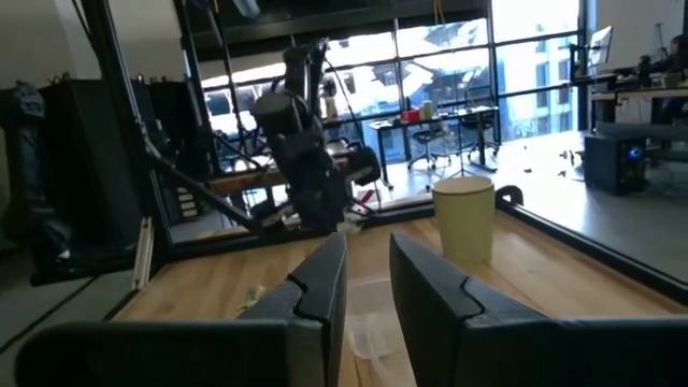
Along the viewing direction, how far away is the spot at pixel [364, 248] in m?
0.661m
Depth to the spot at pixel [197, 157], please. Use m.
2.309m
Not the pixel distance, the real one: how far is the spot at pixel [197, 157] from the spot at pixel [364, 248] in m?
1.952m
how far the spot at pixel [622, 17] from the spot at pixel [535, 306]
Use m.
4.702m
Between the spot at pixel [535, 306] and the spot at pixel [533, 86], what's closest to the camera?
the spot at pixel [535, 306]
